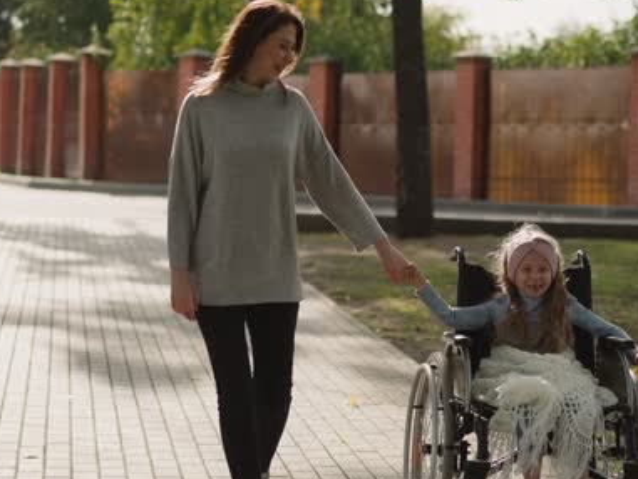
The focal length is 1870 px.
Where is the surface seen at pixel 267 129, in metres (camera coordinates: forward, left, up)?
(6.34, 0.17, 0.37)

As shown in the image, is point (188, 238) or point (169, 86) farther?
point (169, 86)

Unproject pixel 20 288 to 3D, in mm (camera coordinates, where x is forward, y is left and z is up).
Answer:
(16138, 2534, -420)

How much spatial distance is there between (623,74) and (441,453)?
25.3 metres

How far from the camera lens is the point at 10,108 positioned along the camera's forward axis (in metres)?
50.4

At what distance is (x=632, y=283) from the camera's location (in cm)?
1752

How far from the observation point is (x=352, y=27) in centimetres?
4816

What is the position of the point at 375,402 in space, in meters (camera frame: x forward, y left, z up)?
(10.03, -0.30, -0.87)

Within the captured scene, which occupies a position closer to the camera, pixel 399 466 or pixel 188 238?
pixel 188 238

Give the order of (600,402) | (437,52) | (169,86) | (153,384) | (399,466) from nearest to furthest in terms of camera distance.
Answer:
(600,402), (399,466), (153,384), (169,86), (437,52)

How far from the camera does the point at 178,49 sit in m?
44.7

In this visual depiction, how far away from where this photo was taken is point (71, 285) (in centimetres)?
1655

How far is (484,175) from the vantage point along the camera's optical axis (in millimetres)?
33341

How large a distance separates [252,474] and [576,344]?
1.27m

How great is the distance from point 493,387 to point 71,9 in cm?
6526

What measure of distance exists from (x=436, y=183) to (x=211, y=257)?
2818 centimetres

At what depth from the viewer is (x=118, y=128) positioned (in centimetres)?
4175

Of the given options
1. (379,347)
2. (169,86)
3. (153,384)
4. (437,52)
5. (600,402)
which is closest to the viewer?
(600,402)

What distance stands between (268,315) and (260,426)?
0.44 metres

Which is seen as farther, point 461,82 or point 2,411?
point 461,82

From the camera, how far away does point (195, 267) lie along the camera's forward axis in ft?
20.9

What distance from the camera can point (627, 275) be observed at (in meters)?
18.6

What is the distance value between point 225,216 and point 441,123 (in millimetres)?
28009
